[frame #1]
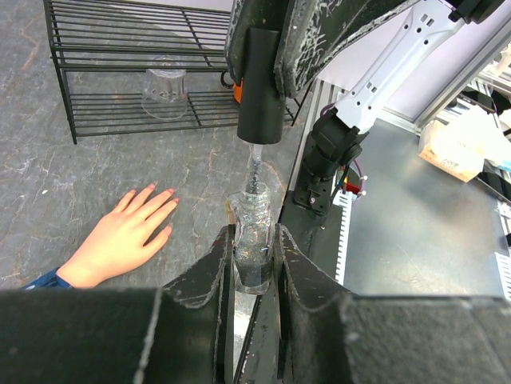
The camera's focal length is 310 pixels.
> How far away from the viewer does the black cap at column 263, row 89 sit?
I'd say 96 mm.
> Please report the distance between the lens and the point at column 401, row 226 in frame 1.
It's about 621 mm away.
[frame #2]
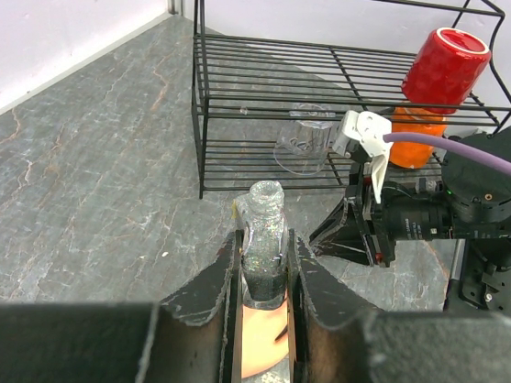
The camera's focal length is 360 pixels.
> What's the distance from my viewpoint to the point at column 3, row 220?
459 mm from the camera.
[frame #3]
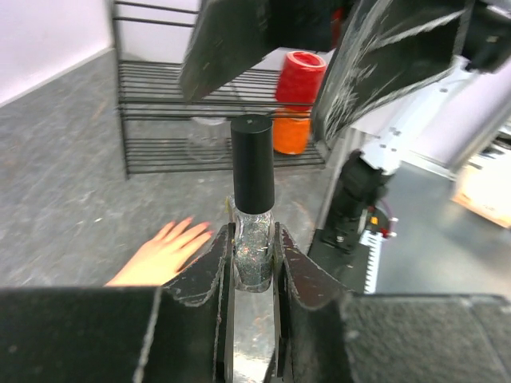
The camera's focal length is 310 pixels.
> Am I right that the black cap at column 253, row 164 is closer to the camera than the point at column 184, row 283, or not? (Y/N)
N
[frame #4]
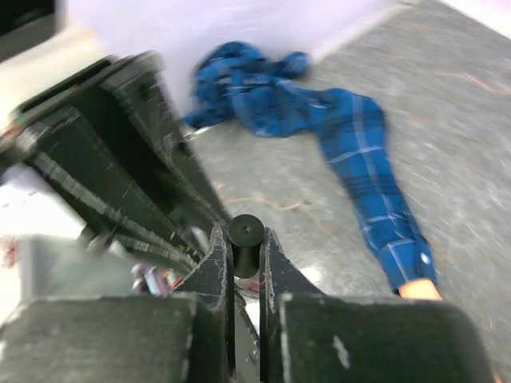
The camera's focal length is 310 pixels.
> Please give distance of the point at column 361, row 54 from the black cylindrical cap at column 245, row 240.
Looks like 695 mm.
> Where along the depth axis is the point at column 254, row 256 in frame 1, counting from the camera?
125 mm or so.
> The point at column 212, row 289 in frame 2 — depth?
Maybe 92 mm.
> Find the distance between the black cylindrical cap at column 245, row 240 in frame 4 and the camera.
121 mm.
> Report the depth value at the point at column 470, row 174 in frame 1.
I'd say 720 mm.
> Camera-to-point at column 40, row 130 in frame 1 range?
I'd estimate 512 mm.
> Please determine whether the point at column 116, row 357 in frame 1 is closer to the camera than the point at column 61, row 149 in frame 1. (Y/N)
Y
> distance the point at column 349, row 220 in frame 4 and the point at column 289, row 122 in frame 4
Estimated: 229 mm.
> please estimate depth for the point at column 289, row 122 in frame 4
Close to 624 mm.
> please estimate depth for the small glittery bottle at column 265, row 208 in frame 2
It's about 125 mm away.
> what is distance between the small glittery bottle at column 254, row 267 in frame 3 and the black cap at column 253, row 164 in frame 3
~42 mm
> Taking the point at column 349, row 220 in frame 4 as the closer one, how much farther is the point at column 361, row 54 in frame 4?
About 158 mm.
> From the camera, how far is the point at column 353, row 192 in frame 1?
I'd say 634 mm.
